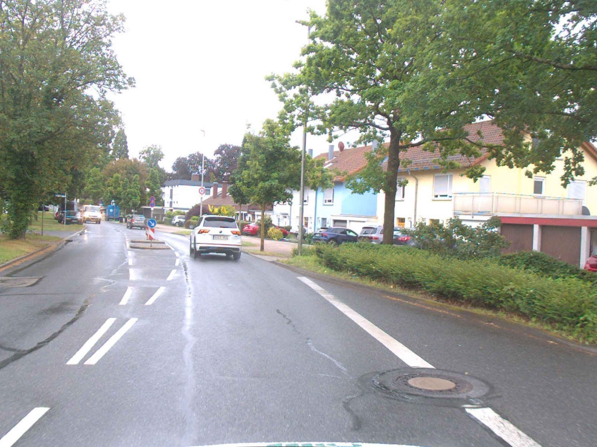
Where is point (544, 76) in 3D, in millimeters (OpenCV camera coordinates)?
(4667, -2657, 11529)

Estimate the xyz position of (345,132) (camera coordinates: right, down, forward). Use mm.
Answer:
(1685, -3127, 21814)

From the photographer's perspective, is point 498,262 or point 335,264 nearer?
point 498,262

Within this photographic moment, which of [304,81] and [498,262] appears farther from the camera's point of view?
[304,81]

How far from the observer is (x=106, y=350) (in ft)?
22.9

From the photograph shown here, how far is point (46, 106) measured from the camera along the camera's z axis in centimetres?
2623

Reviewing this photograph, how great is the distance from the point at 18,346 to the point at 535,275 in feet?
24.0

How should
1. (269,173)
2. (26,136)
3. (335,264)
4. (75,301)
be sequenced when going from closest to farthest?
(75,301) → (335,264) → (26,136) → (269,173)

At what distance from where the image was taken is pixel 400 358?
6949 mm

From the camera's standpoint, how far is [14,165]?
83.4 ft

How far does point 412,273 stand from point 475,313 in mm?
2465

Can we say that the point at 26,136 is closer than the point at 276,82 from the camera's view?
No

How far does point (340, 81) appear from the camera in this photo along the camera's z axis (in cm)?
1920

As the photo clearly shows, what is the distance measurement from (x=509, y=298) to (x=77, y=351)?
6.58 metres

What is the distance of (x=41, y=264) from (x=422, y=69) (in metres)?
13.3

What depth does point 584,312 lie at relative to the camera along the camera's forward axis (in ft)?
26.7

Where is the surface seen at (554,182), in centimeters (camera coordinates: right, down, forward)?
(1563, -239, 3716)

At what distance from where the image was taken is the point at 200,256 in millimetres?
22301

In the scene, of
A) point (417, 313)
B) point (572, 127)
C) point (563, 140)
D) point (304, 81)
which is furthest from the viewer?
point (304, 81)

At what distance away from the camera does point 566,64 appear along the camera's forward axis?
11.7 m

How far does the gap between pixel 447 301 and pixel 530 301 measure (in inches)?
81.4

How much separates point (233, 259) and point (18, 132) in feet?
31.2

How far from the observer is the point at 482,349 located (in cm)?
742
